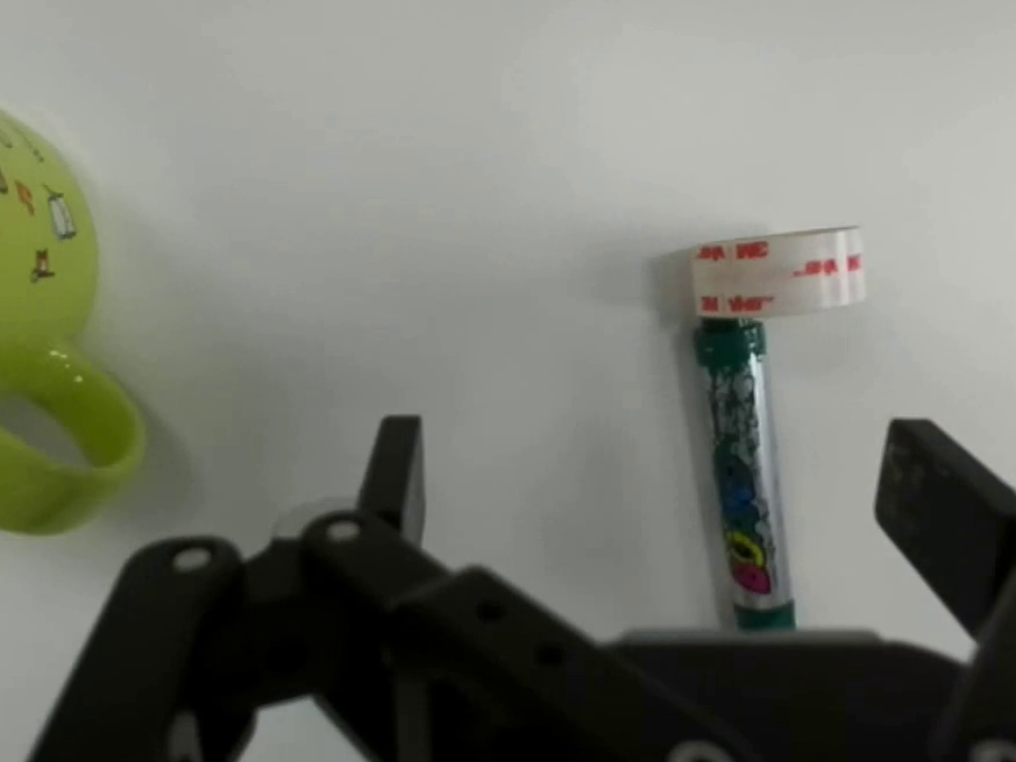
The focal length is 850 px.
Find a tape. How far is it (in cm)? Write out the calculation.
Position in the image: (779, 275)
Endpoints: (694, 284), (863, 265)
Apparent size = √((863 − 694)² + (284 − 265)²) = 170 px
True size ≈ 4.1 cm
Distance = focal length × true size ÷ apparent size = 850 × 4.1 ÷ 170 = 20.5 cm
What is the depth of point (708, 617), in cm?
25.9
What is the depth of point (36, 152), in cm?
20.3
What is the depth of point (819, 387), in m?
0.254
